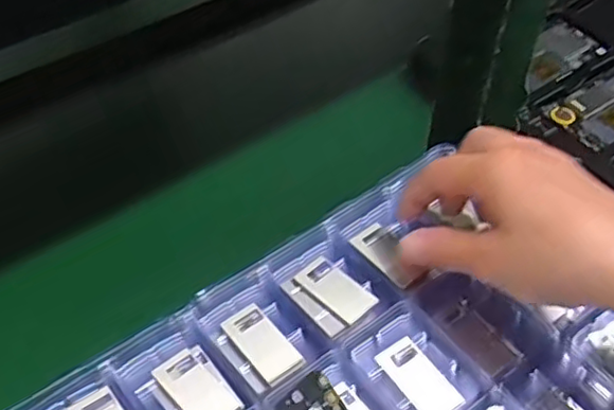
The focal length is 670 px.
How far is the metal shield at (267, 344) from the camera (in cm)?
33.5
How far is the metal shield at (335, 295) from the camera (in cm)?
35.3
